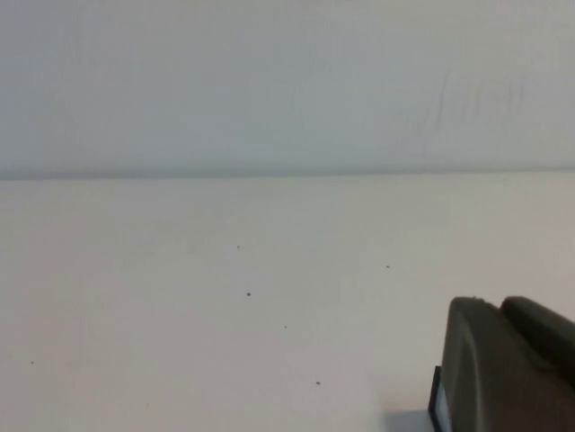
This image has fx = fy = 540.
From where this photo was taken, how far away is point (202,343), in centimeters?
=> Approximately 42.2cm
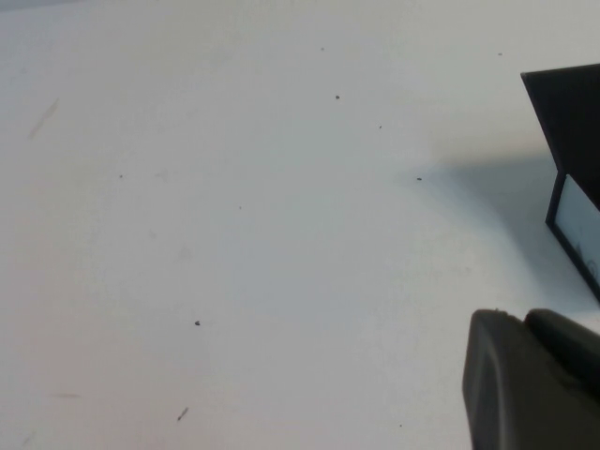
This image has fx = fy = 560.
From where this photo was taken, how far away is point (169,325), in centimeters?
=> Approximately 29.2cm
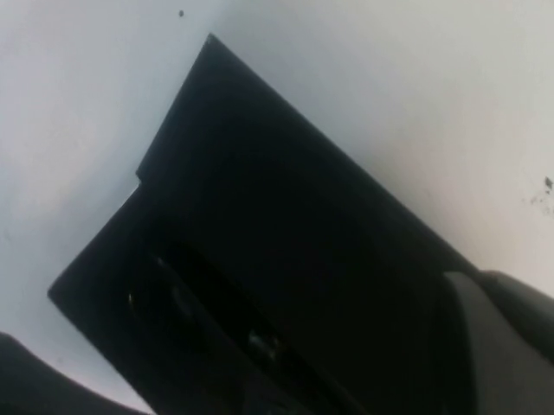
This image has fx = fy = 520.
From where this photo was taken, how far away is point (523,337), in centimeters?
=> Approximately 8.8cm
